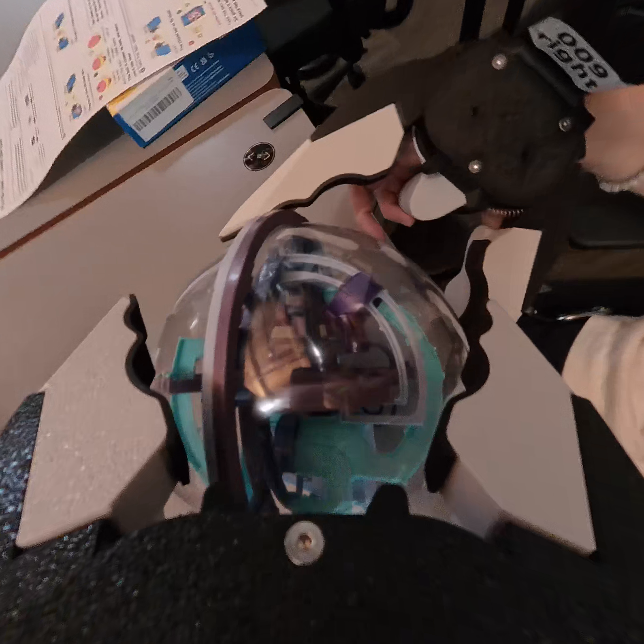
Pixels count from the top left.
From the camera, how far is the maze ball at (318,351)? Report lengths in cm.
10.9

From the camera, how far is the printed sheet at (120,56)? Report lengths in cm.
36.3

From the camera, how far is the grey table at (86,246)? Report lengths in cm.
35.5

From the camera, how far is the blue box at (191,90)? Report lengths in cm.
37.1

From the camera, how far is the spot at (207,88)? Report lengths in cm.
38.0

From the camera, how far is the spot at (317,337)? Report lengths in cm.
11.1

